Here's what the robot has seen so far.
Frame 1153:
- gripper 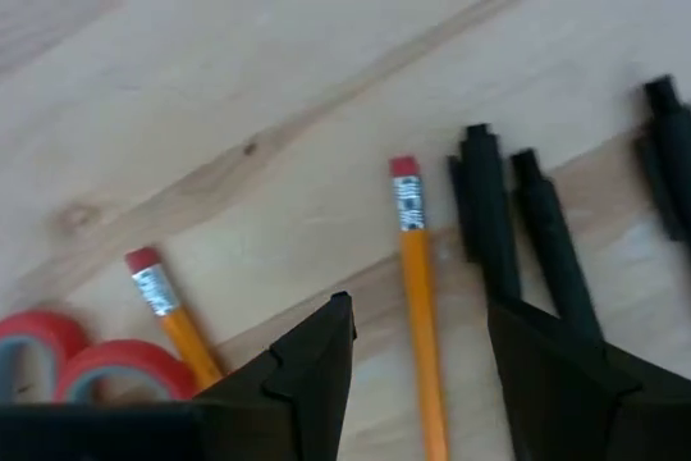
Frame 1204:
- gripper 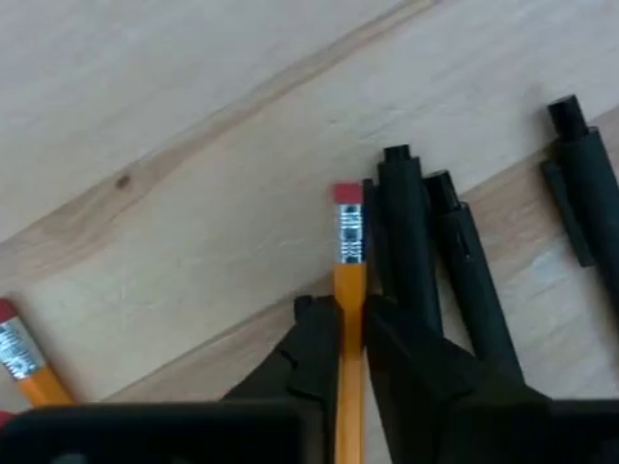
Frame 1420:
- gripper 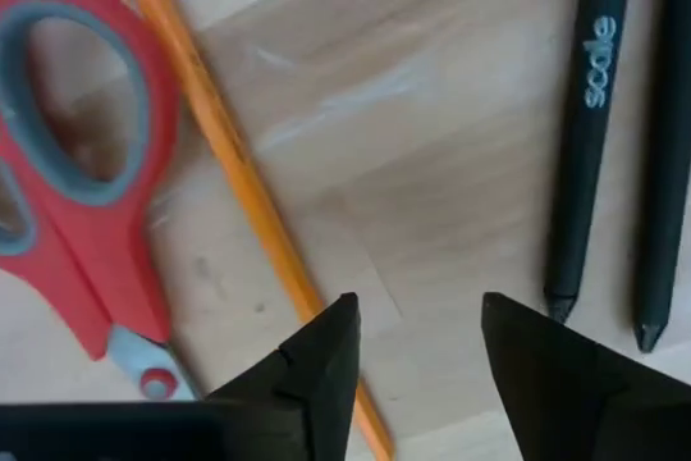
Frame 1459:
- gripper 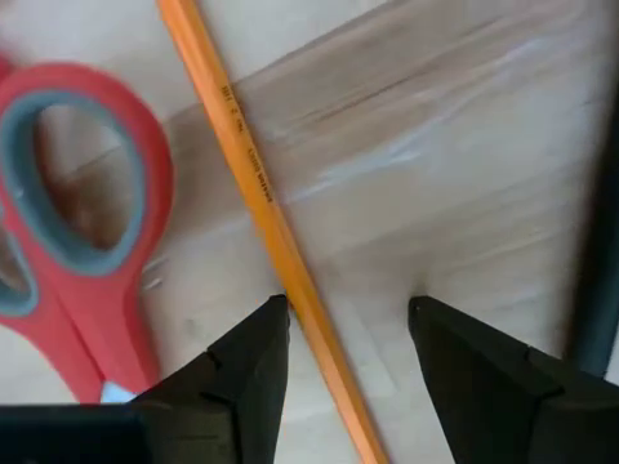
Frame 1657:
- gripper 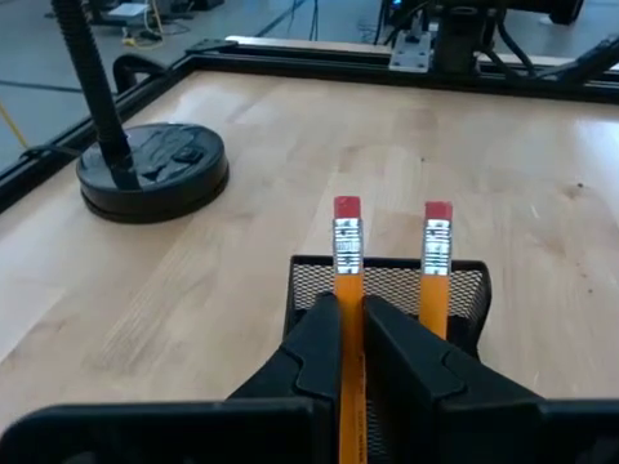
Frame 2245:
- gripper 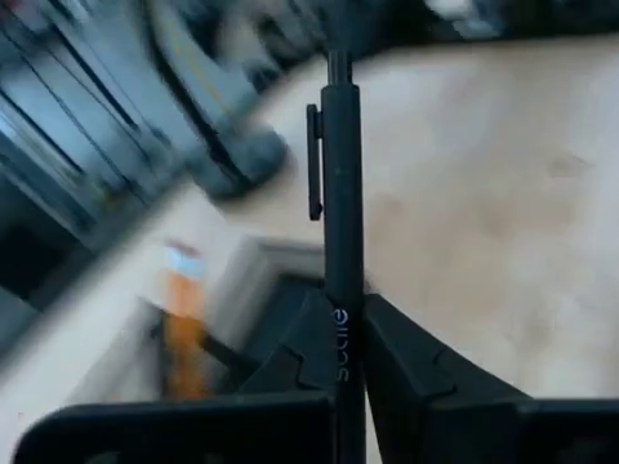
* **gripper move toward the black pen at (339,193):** 0.00 metres to the left, 0.03 metres up, 0.00 metres back
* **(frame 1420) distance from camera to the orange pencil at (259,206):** 0.10 metres
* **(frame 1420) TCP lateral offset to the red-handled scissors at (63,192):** 0.08 metres to the left
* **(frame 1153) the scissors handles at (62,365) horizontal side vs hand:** left
